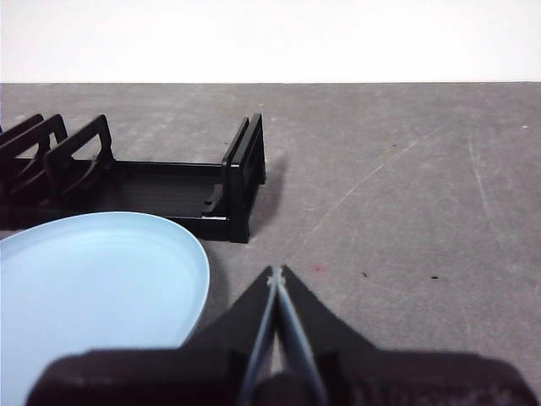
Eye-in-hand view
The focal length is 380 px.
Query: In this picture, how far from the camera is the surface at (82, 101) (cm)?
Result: About 68.9 cm from the camera.
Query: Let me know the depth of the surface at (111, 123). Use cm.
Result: Close to 59.8 cm.
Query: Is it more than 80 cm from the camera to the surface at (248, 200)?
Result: No
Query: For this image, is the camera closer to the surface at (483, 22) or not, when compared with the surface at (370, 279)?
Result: No
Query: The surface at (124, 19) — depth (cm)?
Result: Around 73.5 cm.
